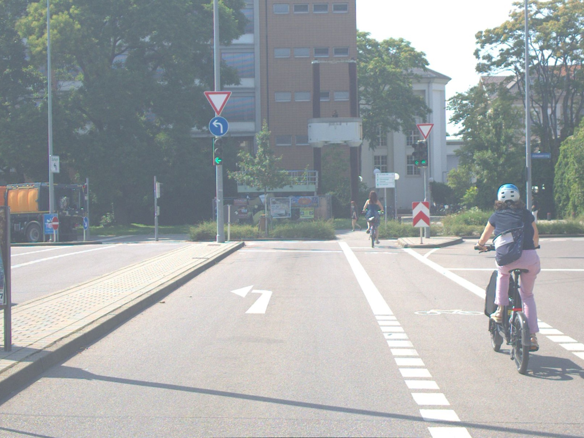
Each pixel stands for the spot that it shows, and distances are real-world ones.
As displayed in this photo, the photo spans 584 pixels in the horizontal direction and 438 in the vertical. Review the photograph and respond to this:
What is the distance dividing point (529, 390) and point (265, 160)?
2195 inches

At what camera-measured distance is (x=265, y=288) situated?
20.0 meters

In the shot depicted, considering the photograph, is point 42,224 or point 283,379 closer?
point 283,379

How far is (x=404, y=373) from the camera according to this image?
35.7ft

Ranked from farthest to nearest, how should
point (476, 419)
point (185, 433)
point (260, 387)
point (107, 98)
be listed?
point (107, 98)
point (260, 387)
point (476, 419)
point (185, 433)

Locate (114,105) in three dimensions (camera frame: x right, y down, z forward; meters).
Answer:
(-10.62, -6.75, 75.02)

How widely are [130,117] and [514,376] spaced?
225ft

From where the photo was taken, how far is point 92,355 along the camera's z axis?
11.8 meters

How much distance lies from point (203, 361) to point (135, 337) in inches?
84.2

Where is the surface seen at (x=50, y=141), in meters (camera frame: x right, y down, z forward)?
(-14.07, -4.52, 72.99)

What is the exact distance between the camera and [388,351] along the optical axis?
12350mm

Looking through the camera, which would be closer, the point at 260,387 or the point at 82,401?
the point at 82,401

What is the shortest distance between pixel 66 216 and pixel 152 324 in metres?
40.3

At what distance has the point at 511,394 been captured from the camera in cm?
985

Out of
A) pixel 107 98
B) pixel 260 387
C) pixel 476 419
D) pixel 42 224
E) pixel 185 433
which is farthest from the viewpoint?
pixel 107 98

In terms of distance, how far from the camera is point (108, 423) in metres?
8.31

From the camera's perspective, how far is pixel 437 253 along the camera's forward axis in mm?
32609

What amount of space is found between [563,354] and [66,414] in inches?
218

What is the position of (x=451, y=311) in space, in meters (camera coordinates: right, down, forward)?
(2.12, 1.23, 16.63)

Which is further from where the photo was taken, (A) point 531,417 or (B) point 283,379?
(B) point 283,379

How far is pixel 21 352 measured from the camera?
1090cm

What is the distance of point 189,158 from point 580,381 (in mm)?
68414

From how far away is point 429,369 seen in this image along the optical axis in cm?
1116
